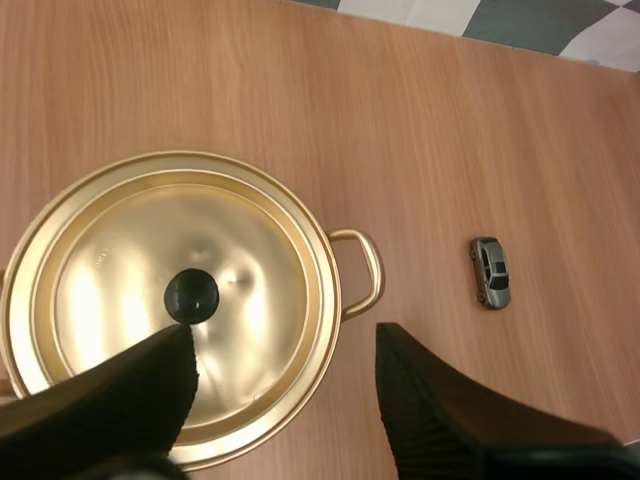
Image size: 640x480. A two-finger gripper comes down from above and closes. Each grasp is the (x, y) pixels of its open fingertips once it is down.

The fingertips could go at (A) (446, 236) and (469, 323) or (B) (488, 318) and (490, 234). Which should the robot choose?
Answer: B

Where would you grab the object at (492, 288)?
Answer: [[475, 233], [498, 316]]

